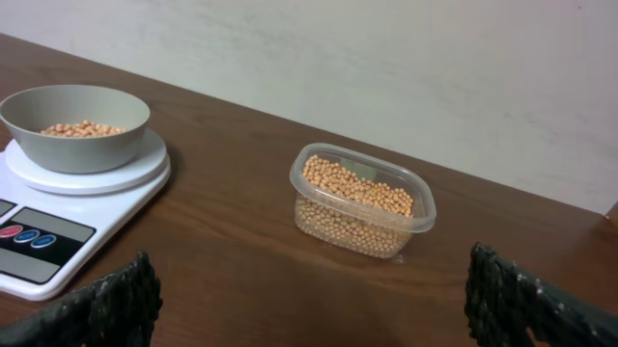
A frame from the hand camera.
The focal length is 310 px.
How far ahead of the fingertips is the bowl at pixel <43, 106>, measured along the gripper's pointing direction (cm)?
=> About 24.0 cm
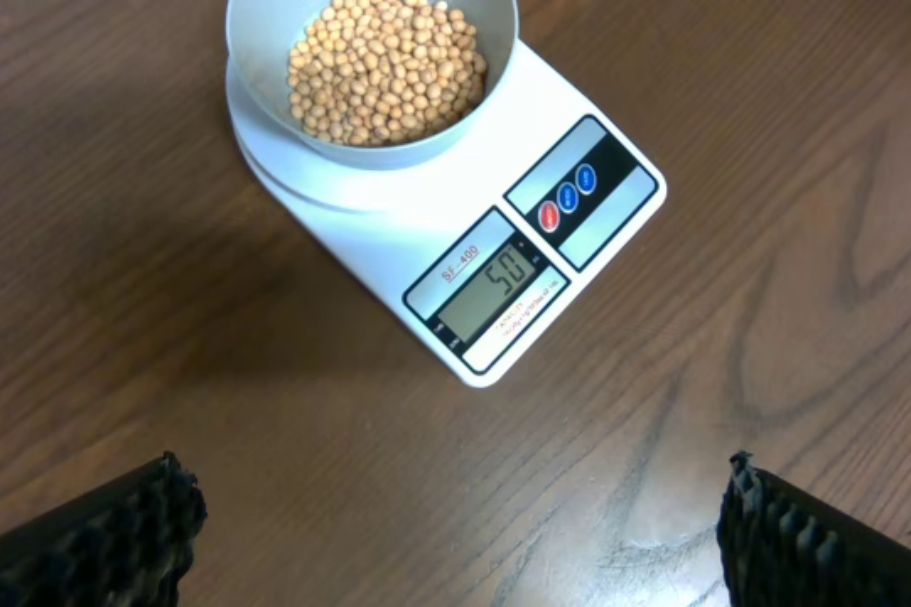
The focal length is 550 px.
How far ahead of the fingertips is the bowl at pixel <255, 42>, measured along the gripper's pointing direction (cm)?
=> About 18.5 cm
